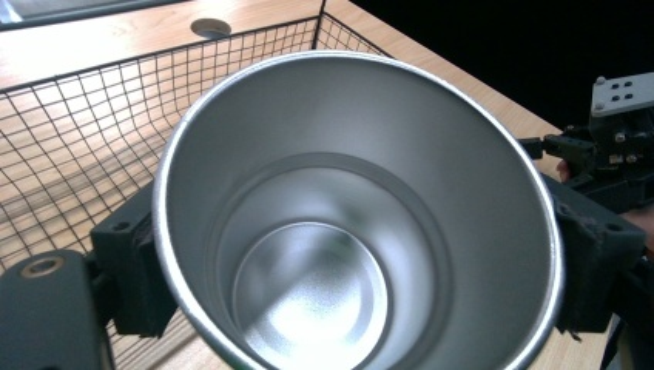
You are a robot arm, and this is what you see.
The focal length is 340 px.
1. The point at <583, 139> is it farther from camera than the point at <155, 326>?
Yep.
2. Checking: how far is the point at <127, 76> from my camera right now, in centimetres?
34.5 centimeters.
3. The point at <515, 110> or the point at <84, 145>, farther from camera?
The point at <515, 110>.
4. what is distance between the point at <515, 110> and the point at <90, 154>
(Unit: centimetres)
48.6 centimeters.
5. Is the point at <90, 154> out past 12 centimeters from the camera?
Yep.
